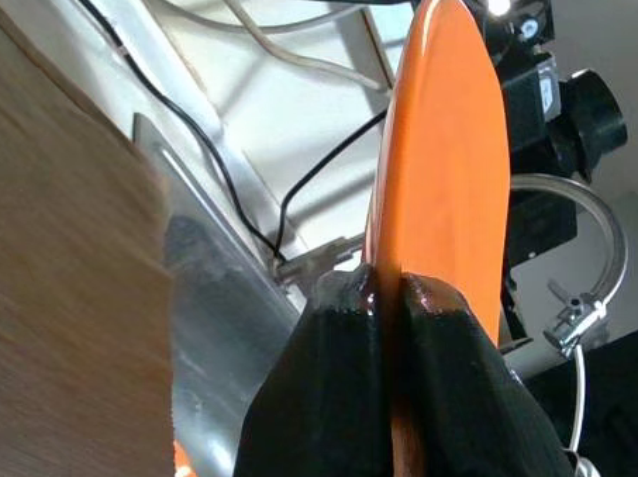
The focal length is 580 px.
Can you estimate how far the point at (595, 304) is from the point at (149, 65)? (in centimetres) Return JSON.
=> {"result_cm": 43.1}
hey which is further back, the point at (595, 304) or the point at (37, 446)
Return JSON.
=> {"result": "point at (595, 304)"}
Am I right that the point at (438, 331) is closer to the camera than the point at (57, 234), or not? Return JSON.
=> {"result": true}
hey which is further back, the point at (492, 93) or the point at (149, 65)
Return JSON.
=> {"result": "point at (149, 65)"}
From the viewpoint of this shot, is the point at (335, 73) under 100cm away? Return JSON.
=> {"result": true}
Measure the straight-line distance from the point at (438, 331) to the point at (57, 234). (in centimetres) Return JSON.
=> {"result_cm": 22.5}
